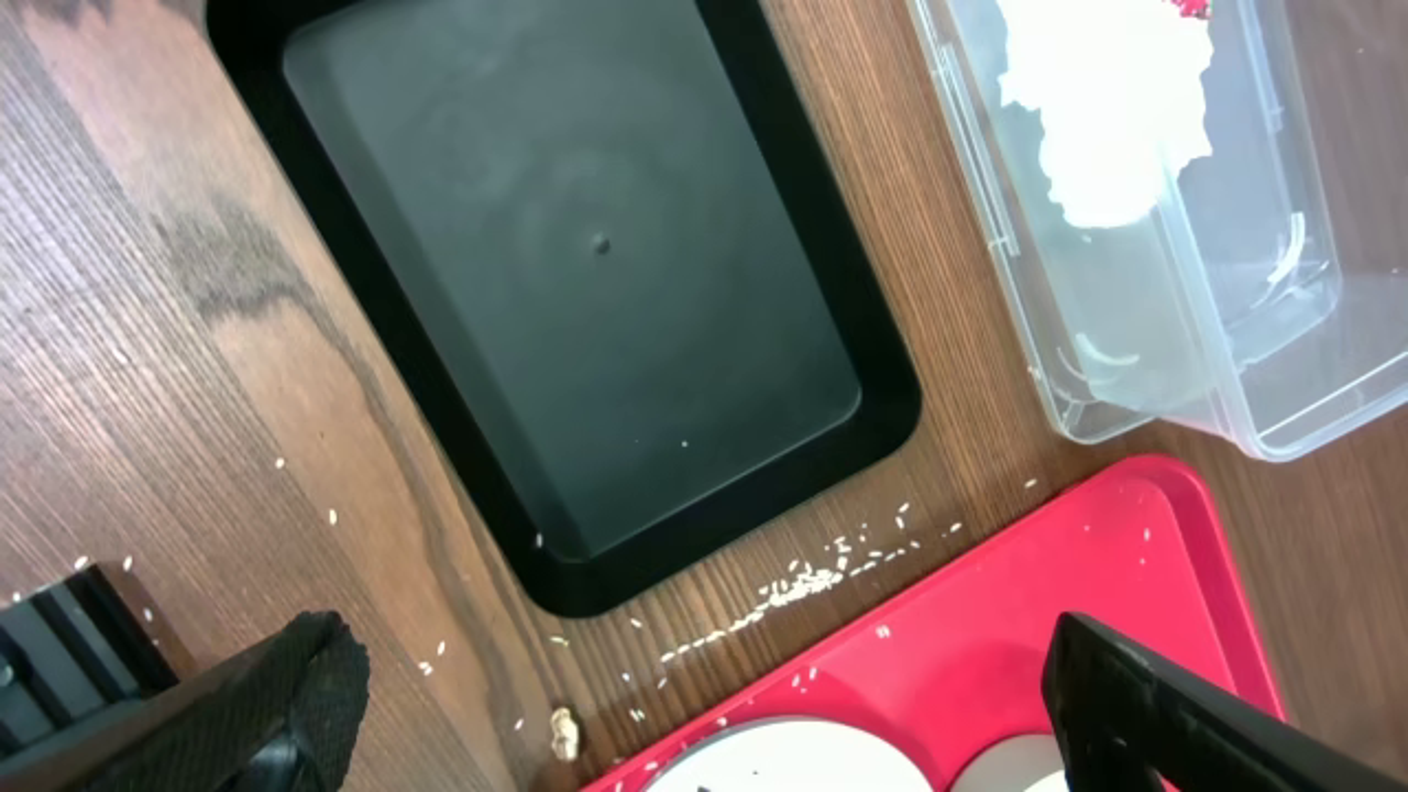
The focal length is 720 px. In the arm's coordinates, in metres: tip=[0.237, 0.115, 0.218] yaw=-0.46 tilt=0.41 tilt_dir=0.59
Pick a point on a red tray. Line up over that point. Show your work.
Red tray: pixel (927, 672)
Spot straight below the gripper: (594, 419)
Offset right in the picture ≈ 0.172 m
Offset up in the picture ≈ -0.137 m
Picture right, in the arm's axes = (cos(yaw), sin(yaw)) = (cos(-0.46), sin(-0.46)) = (0.896, -0.444)
Picture up, in the arm's axes = (-sin(yaw), cos(yaw)) = (0.444, 0.896)
Move = offset right × picture right + offset up × picture up = 0.172 × (0.896, -0.444) + (-0.137) × (0.444, 0.896) = (0.093, -0.199) m
New position = tip + move = (0.237, 0.115) + (0.093, -0.199) = (0.330, -0.084) m
Distance to move = √(0.093² + (-0.199)²) = 0.220 m
Lined up to begin with (within 0.02 m)? 0.220 ≥ 0.02, so no
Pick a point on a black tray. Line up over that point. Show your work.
Black tray: pixel (551, 155)
Spot straight below the gripper: (594, 419)
Offset right in the picture ≈ -0.018 m
Offset up in the picture ≈ 0.114 m
Picture right, in the arm's axes = (cos(yaw), sin(yaw)) = (cos(-0.46), sin(-0.46)) = (0.896, -0.444)
Picture up, in the arm's axes = (-sin(yaw), cos(yaw)) = (0.444, 0.896)
Move = offset right × picture right + offset up × picture up = -0.018 × (0.896, -0.444) + 0.114 × (0.444, 0.896) = (0.034, 0.110) m
New position = tip + move = (0.237, 0.115) + (0.034, 0.110) = (0.271, 0.225) m
Distance to move = √(0.034² + 0.110²) = 0.115 m
Lined up to begin with (within 0.02 m)? 0.115 ≥ 0.02, so no
